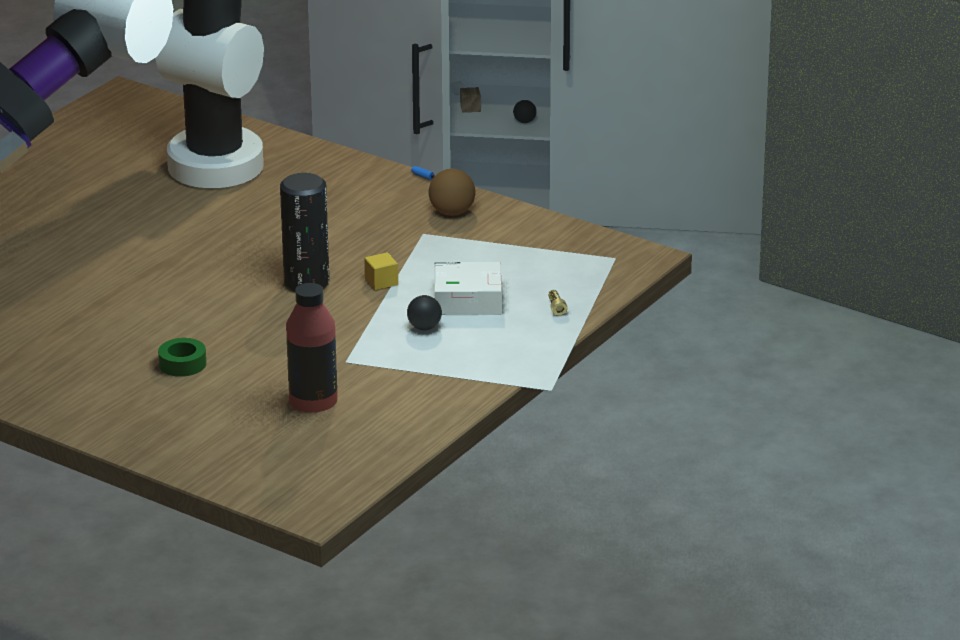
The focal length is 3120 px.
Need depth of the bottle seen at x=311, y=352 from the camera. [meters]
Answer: 3.36 m
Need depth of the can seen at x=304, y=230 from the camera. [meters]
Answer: 3.57 m
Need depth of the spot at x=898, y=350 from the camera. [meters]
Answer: 4.95 m
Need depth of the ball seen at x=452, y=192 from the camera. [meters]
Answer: 3.75 m
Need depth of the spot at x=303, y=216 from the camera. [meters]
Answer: 3.57 m
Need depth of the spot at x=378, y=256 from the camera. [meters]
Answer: 3.63 m
